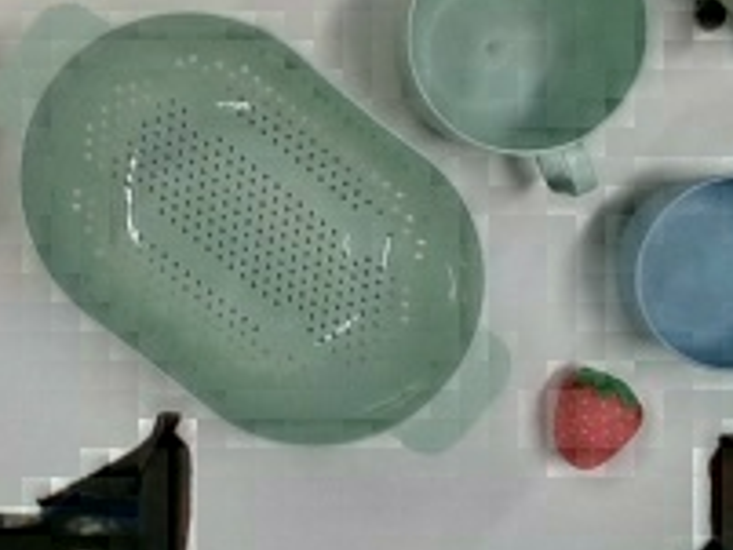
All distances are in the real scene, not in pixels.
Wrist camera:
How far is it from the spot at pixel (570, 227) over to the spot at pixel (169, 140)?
23.0 centimeters
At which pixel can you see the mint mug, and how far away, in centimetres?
(526, 27), 61.8 centimeters
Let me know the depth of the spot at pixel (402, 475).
63.6 centimeters
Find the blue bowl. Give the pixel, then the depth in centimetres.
(727, 267), 64.8 centimeters
